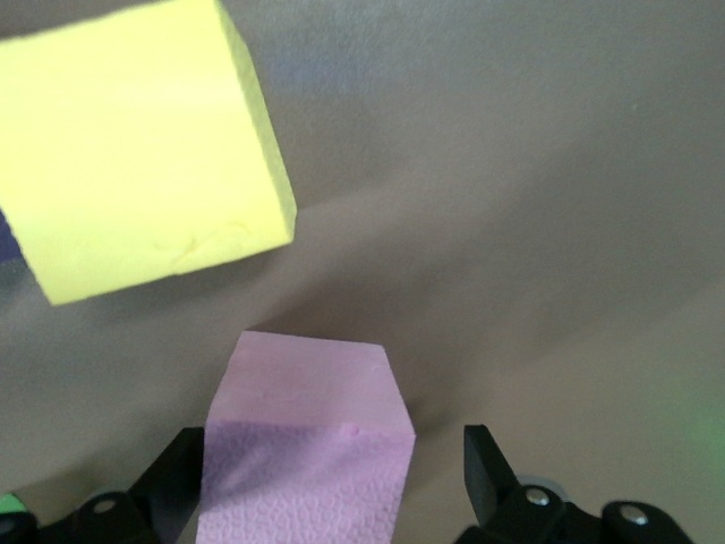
In this image, the depth of the yellow cube at (142, 147) is roughly 0.101 m.
To point right at the yellow cube at (142, 147), I need to shift 0.042 m left and 0.096 m up.
The side offset from the fingertips to the pink cube at (306, 453) works out to 0.007 m left.
Seen from the camera, the pink cube at (306, 453) lies at a depth of 0.127 m.
